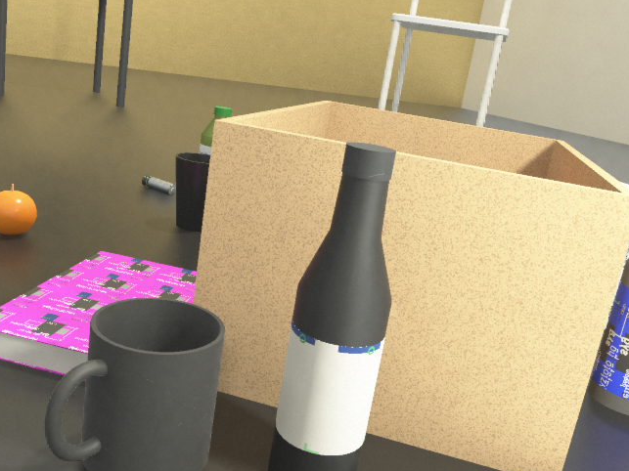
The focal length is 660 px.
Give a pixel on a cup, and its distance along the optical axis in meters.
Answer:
(191,190), 0.942 meters

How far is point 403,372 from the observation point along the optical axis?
0.504 metres

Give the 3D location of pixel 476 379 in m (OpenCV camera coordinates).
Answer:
(0.119, 0.106, 0.492)

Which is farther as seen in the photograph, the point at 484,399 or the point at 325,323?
the point at 484,399

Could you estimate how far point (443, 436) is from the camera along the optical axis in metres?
0.509

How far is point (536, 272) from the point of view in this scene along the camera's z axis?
0.465 meters

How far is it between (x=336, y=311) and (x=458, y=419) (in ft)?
0.575

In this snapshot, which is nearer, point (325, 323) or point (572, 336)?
point (325, 323)

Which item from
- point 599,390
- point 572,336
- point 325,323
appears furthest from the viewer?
point 599,390

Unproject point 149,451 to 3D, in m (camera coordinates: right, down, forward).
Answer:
(-0.102, 0.134, 0.406)

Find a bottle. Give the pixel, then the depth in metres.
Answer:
(336, 342), 0.395 metres

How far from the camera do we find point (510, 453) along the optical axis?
0.500 m

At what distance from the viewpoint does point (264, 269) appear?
0.511m

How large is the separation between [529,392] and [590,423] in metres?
0.155

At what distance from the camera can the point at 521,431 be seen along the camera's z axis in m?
0.494

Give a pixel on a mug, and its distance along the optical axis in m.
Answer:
[143,394], 0.394 m

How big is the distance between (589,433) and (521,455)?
4.67 inches

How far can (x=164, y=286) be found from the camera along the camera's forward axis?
0.676 meters

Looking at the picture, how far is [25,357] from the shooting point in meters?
0.532

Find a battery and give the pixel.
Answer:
(158,185)

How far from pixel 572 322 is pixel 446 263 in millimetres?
95
